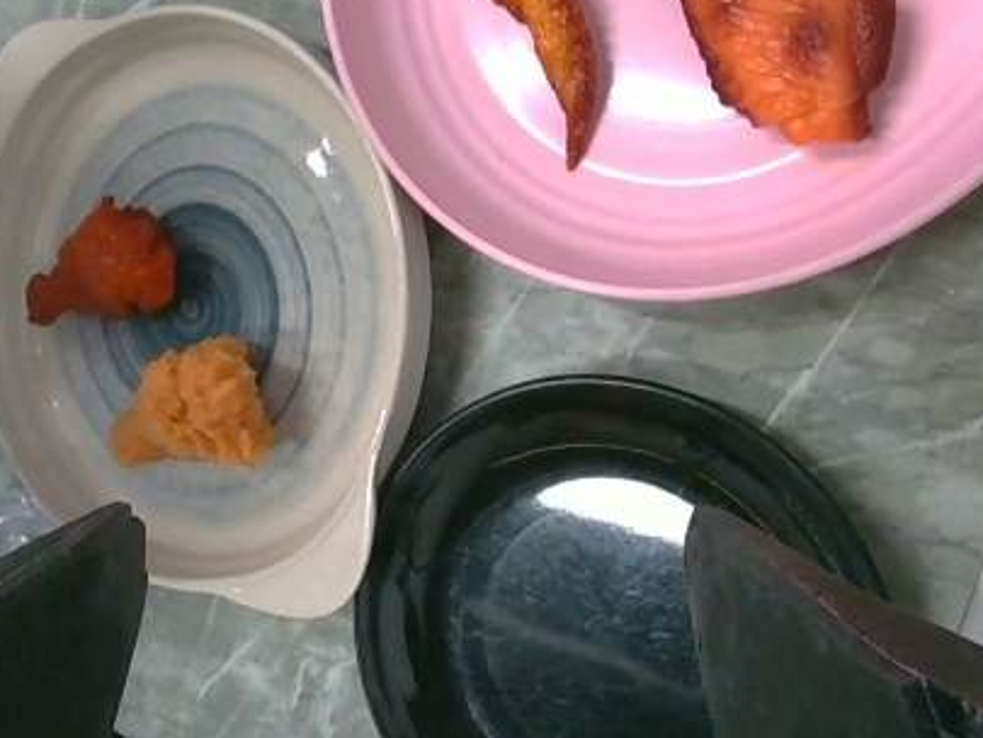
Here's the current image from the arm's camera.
In comparison with the black plate seen at (523, 634), is the orange nugget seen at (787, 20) positioned left or right in the photo?
=> Right
Direction in the image for moving the black plate seen at (523, 634) to the orange nugget? Answer up or down.
=> Up
